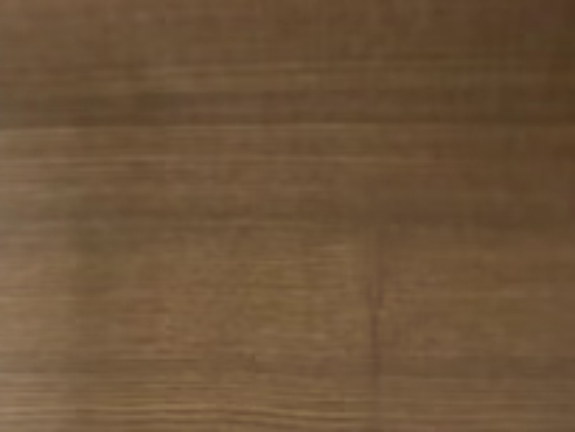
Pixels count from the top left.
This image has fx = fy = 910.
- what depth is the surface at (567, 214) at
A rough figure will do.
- About 36 centimetres from the camera.
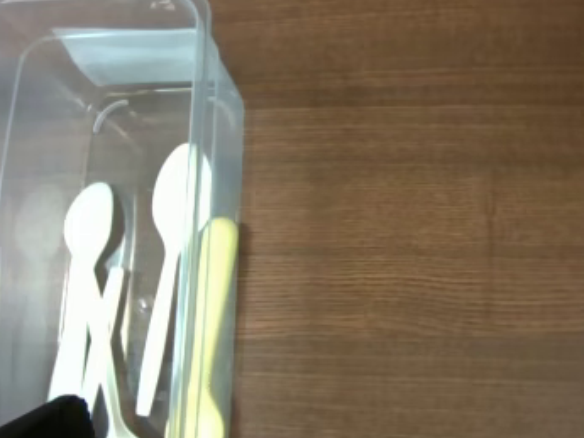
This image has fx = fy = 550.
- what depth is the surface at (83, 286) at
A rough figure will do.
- About 37 centimetres from the camera.
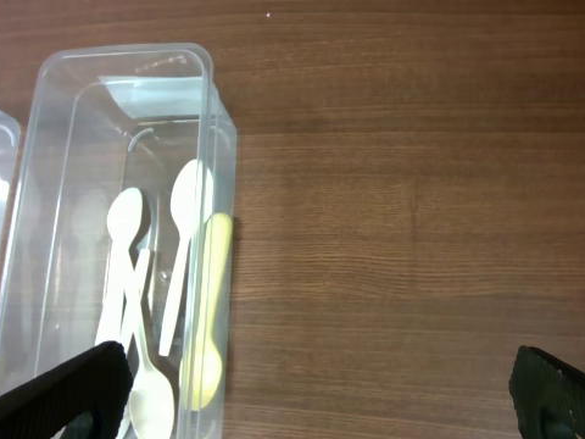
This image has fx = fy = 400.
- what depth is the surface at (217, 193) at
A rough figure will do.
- About 35 centimetres from the camera.
